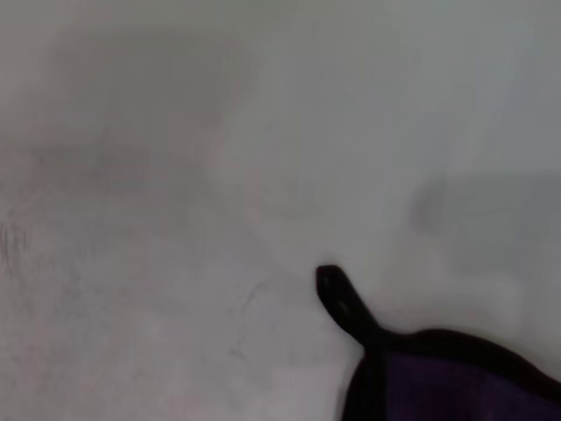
camera range to point (195,113): 28.8 cm
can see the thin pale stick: 0
viewer distance to point (3,21): 30.6 cm
